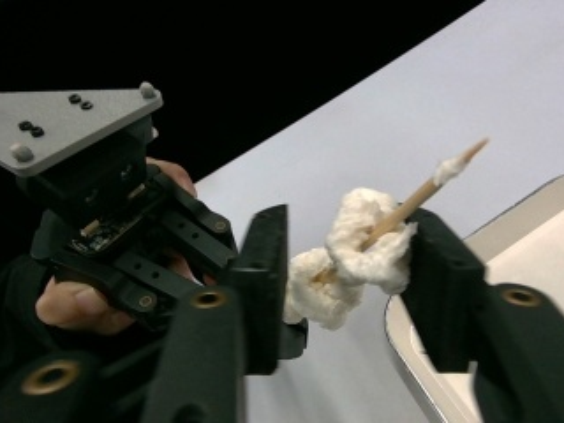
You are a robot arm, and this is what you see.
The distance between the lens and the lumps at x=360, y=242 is 10 centimeters.
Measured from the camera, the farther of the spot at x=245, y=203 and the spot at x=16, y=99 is the spot at x=245, y=203.
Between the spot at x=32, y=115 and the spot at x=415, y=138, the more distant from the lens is the spot at x=415, y=138.
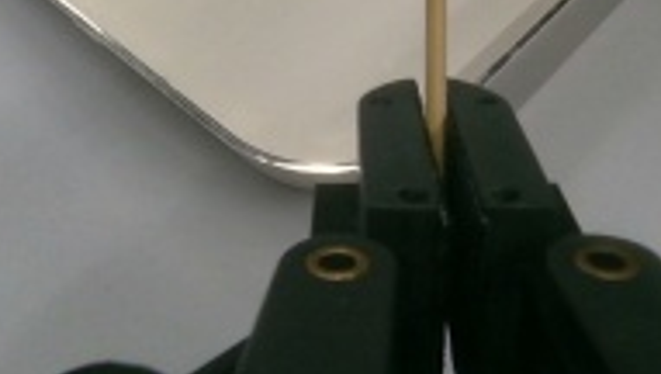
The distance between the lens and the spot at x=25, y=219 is 16 centimeters.
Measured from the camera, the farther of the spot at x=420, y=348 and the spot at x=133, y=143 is the spot at x=133, y=143.
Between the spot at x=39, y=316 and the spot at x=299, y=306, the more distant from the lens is the spot at x=39, y=316.
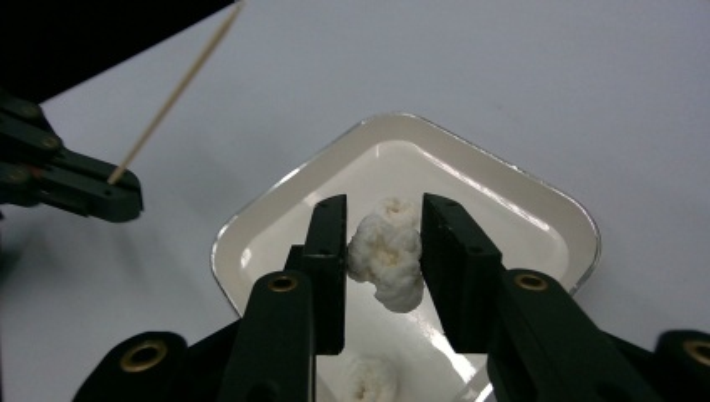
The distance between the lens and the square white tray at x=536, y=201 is 18 centimeters.
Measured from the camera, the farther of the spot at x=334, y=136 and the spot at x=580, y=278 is the spot at x=334, y=136.
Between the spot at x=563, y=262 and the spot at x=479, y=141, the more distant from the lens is the spot at x=479, y=141.
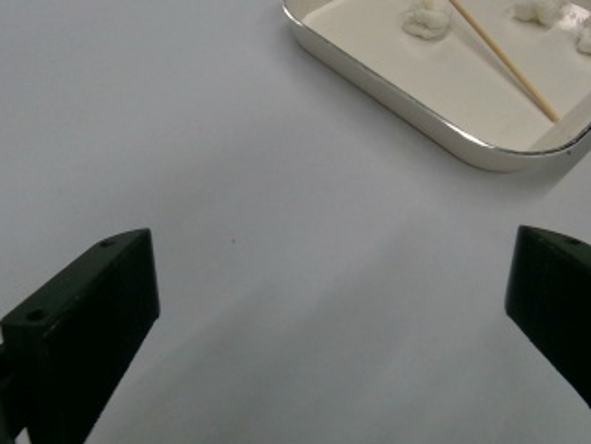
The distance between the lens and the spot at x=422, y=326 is 13 centimeters.
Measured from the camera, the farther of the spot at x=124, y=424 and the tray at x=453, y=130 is the tray at x=453, y=130.
